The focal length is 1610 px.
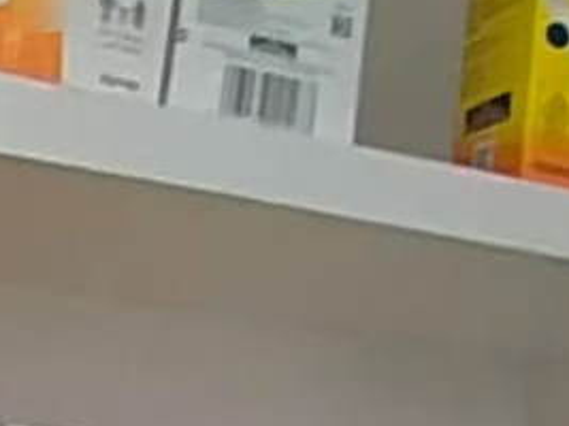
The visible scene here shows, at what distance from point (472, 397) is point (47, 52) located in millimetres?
327

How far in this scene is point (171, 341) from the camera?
70.7 cm

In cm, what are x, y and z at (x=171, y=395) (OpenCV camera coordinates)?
(-4.9, 7.9, 71.0)

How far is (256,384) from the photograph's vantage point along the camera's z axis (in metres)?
0.70

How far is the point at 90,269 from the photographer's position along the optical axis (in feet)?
2.31

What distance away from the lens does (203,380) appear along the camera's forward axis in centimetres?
70.7

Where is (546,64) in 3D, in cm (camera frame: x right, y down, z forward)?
(7.3, -4.1, 44.4)

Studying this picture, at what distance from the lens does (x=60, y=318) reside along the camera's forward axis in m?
0.71

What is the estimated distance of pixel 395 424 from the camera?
0.69m

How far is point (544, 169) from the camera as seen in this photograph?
0.44 m

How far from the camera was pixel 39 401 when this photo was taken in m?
0.72

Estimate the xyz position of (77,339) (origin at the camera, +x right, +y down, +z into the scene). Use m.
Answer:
(-0.089, 0.055, 0.711)

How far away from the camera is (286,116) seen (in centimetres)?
41.4

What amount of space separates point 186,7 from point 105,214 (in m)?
0.29
